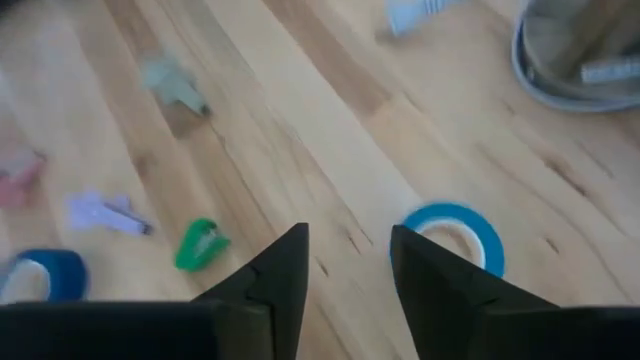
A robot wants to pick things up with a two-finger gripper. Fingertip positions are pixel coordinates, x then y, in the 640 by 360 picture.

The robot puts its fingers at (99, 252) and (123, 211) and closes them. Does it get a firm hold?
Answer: No

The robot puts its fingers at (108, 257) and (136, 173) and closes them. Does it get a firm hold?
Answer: Yes

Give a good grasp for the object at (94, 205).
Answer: [[119, 242], [136, 188]]

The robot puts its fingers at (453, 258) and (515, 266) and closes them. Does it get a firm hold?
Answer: Yes

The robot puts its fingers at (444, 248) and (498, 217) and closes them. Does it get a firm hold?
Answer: Yes

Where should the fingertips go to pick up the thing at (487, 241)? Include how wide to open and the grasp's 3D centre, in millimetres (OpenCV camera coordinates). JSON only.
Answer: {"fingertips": [[446, 251], [475, 199]], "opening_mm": 38, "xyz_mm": [89, 27, 206]}

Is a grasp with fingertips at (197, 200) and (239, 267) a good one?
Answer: Yes

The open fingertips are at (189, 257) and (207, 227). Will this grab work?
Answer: No

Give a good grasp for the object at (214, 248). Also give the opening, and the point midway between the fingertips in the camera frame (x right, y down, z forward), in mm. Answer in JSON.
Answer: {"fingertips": [[186, 221], [220, 271]], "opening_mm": 49, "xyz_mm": [-89, 48, 245]}

